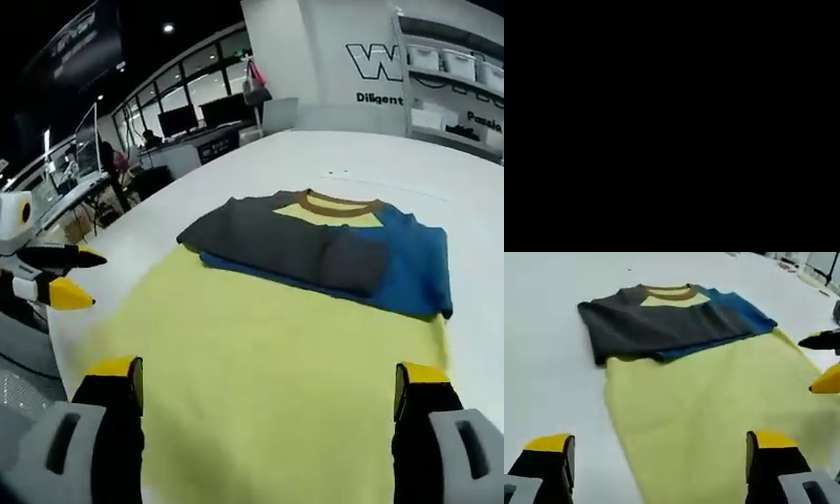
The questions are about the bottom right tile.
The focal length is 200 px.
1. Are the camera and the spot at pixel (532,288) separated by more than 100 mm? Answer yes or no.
Yes.
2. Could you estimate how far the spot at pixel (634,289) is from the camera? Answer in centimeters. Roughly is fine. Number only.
36
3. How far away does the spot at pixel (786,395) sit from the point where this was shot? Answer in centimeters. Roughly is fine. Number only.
25
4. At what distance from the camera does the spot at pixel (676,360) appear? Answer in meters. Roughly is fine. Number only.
0.25
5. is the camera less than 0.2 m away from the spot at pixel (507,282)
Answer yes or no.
No.
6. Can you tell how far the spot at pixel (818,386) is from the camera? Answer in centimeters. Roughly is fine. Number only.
16
